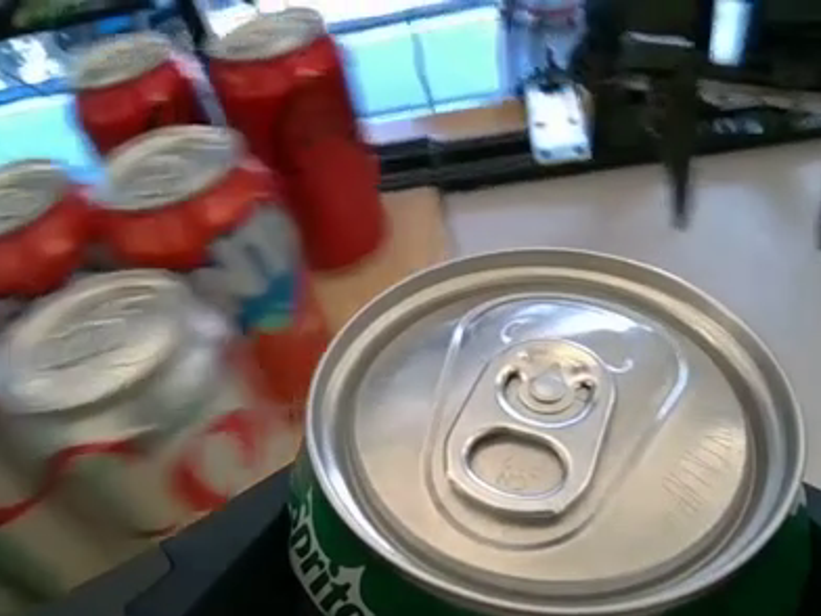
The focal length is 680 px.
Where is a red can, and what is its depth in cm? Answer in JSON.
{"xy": [137, 80], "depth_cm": 30.5}
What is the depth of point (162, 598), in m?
0.065
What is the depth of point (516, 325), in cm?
8.6
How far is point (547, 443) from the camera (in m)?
0.075
